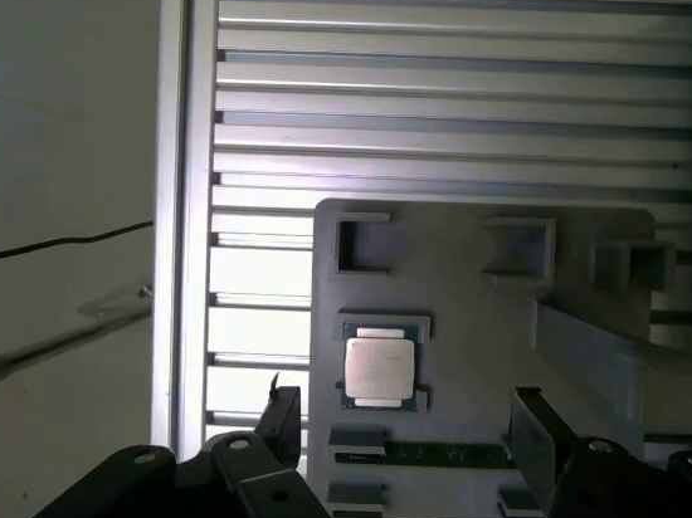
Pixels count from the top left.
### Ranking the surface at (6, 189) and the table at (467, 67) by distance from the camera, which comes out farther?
The surface at (6, 189).

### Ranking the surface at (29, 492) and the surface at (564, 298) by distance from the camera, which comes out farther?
The surface at (29, 492).

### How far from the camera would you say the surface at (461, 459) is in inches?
12.0 inches.

